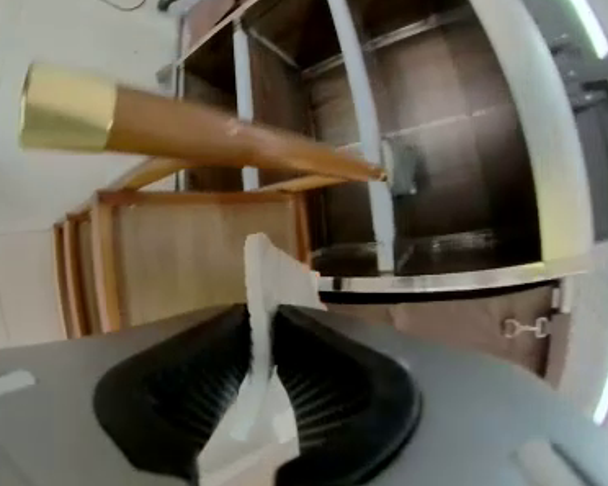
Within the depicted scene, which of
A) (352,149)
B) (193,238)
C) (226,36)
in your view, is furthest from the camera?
(352,149)

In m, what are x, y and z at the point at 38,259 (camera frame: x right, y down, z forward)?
(-0.726, 0.094, 0.470)

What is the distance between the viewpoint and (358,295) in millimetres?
479

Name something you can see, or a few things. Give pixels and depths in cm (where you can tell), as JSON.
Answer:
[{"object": "wooden post", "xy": [216, 131], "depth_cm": 10.4}, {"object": "slipper", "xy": [260, 301]}]

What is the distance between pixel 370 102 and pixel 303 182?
0.23 metres

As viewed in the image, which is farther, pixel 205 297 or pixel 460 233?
pixel 460 233

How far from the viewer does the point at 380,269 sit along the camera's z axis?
17.42 inches

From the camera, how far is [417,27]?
63.2 centimetres

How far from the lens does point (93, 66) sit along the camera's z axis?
0.52 meters

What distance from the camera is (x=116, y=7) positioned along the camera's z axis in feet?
1.71

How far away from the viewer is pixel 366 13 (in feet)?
1.88

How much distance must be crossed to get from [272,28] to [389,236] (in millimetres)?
709

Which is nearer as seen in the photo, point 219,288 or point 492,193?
point 219,288

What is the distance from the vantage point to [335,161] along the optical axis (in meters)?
0.22

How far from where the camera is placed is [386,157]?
38.9 centimetres

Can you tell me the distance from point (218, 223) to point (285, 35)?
75.0cm

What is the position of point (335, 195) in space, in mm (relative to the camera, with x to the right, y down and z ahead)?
(117, -167, 885)

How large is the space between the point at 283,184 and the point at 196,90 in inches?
27.56
